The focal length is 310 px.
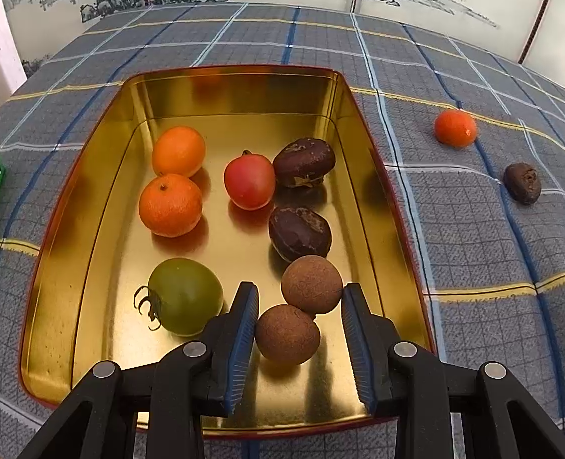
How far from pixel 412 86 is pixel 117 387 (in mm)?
382

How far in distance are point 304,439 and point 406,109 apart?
0.301 meters

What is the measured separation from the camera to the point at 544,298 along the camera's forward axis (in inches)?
6.46

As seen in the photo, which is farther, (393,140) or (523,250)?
(393,140)

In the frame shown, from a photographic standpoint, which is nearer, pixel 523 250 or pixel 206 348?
pixel 206 348

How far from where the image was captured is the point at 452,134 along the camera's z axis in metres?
0.233

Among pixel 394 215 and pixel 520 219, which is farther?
pixel 520 219

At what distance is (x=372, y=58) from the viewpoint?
0.350 m

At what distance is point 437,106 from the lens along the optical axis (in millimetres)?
289

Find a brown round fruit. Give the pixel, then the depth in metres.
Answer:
(287, 334), 0.107 metres

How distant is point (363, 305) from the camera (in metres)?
0.102

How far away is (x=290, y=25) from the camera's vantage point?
403mm

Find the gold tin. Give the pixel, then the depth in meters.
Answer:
(103, 153), 0.180 meters

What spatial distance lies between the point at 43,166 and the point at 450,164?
365 mm

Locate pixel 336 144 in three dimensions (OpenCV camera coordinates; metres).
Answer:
(0.042, -0.066, 0.232)

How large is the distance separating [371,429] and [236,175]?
0.161m

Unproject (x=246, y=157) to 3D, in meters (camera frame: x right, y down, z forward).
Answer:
(-0.022, -0.043, 0.183)

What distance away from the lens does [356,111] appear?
0.190 m

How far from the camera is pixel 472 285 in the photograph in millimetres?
174
